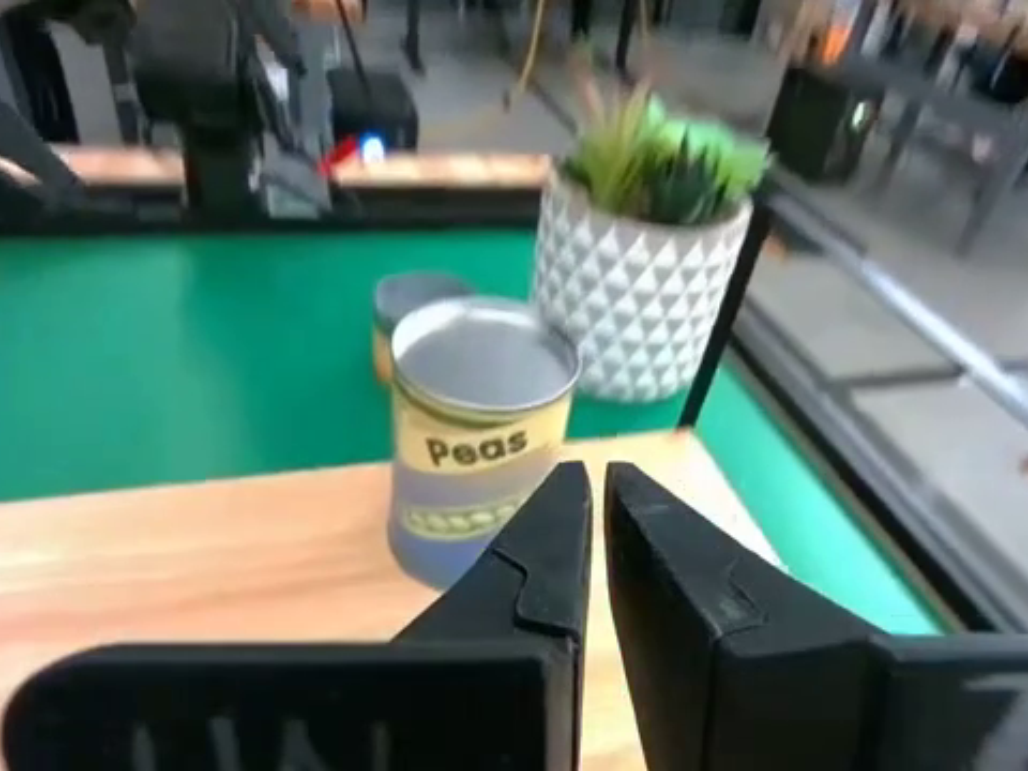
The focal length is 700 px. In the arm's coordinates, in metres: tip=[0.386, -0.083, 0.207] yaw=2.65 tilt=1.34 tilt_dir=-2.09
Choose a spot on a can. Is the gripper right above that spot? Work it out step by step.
Can: pixel (489, 365)
Going straight down, the gripper lands: below the image
Gap right in the image ≈ -0.023 m
Gap up in the image ≈ 0.123 m
Image right, in the arm's axes = (cos(yaw), sin(yaw)) = (cos(2.65), sin(2.65)) = (-0.882, 0.472)
Image up, in the arm's axes = (-sin(yaw), cos(yaw)) = (-0.472, -0.882)
Move = gap right * image right + gap up * image up = -0.023 * (-0.882, 0.472) + 0.123 * (-0.472, -0.882) = (-0.038, -0.119) m
Goal = tip + move = (0.386, -0.083) + (-0.038, -0.119) = (0.348, -0.202) m
Length of the move = sqrt((-0.038)^2 + (-0.119)^2) = 0.125 m
Lined up (within 0.02 m)? 0.125 >= 0.02, so no
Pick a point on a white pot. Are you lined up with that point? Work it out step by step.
White pot: pixel (630, 277)
Going straight down, the gripper lands: below the image
Gap right in the image ≈ 0.051 m
Gap up in the image ≈ 0.288 m
Image right, in the arm's axes = (cos(yaw), sin(yaw)) = (cos(2.65), sin(2.65)) = (-0.882, 0.472)
Image up, in the arm's axes = (-sin(yaw), cos(yaw)) = (-0.472, -0.882)
Move = gap right * image right + gap up * image up = 0.051 * (-0.882, 0.472) + 0.288 * (-0.472, -0.882) = (-0.181, -0.230) m
Goal = tip + move = (0.386, -0.083) + (-0.181, -0.230) = (0.205, -0.313) m
Length of the move = sqrt((-0.181)^2 + (-0.230)^2) = 0.293 m
Lined up (within 0.02 m)? 0.293 >= 0.02, so no
